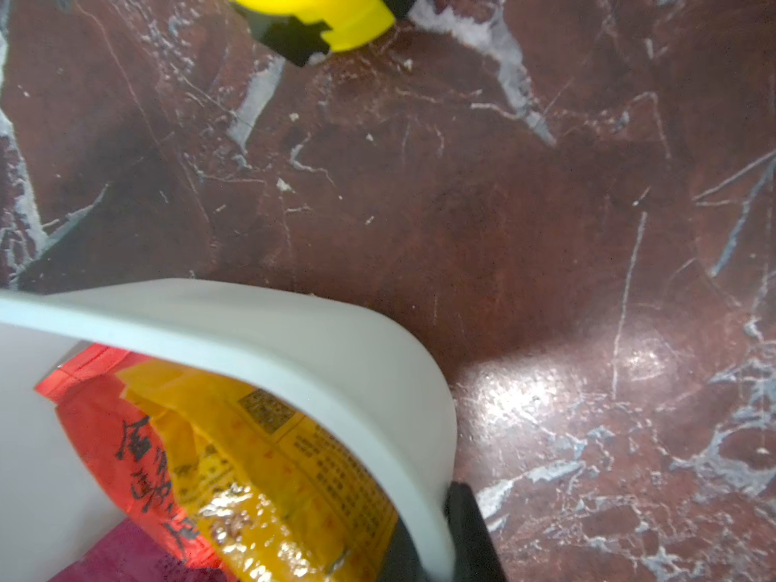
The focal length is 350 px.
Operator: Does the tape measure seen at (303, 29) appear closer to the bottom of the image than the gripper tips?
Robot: No
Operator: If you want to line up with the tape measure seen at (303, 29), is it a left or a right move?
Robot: Left
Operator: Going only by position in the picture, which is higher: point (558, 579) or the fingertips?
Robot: The fingertips
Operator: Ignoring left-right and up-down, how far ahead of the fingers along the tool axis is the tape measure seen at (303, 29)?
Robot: About 4.7 centimetres
